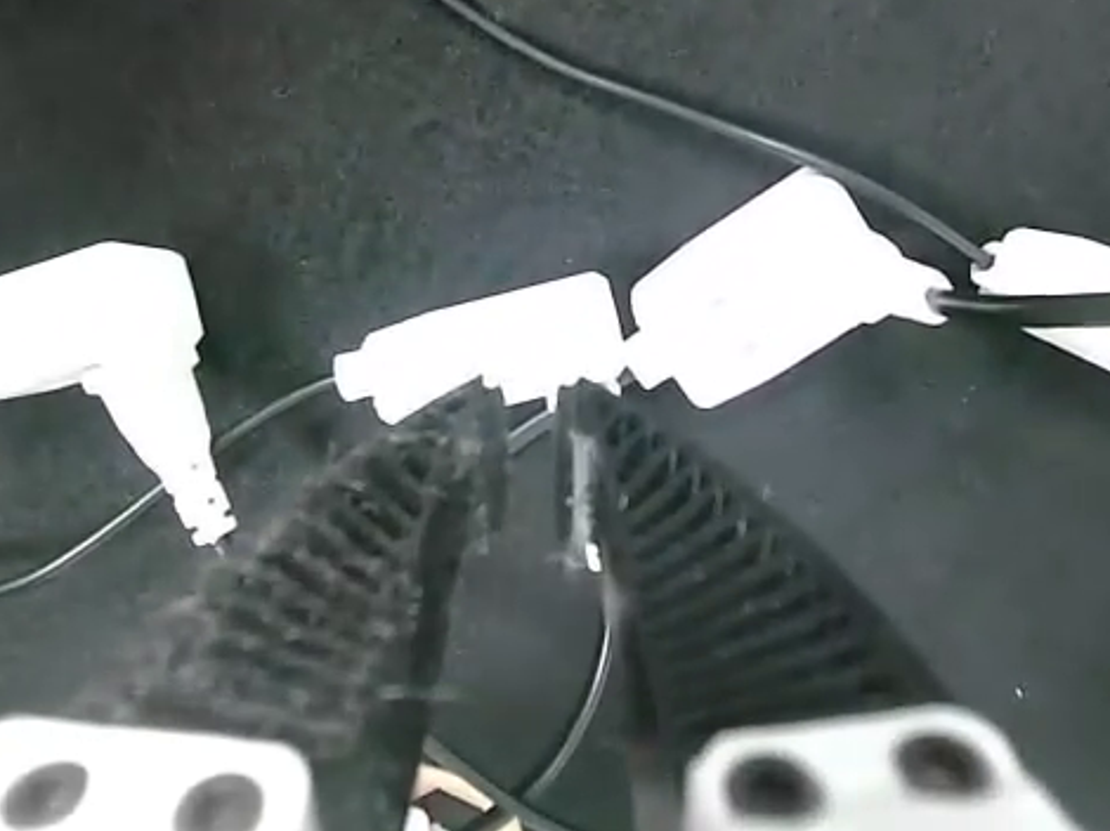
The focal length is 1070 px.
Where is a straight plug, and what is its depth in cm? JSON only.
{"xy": [478, 345], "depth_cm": 20.7}
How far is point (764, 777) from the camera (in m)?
0.076
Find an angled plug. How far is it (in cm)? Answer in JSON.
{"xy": [53, 331], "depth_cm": 19.7}
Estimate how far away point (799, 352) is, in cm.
21.7
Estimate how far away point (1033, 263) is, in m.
0.218
